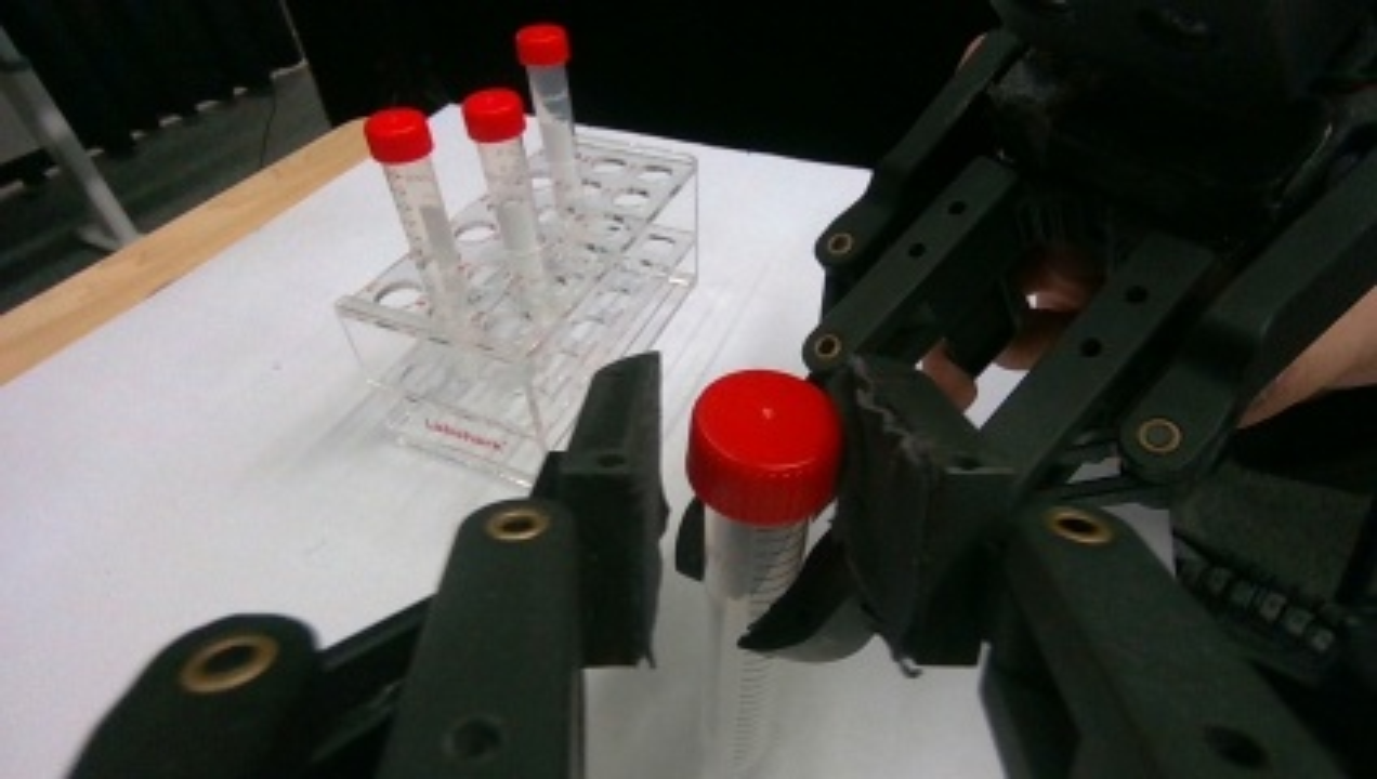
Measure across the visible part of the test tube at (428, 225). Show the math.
Actual size ≈ 7.5 cm
Opposite edges: (389, 108), (460, 320)
Size in the image = √((460 - 389)² + (320 - 108)²) = 224 px
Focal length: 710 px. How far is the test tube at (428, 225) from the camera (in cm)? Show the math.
Distance = focal length · actual size / size in the image = 710 · 7.5 / 224 = 23.8 cm
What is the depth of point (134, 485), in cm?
28.6
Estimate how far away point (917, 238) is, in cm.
13.3
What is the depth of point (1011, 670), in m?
0.070
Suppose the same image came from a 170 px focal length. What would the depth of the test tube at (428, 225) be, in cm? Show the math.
Distance = focal length · actual size / size in the image = 170 · 7.5 / 224 = 5.7 cm
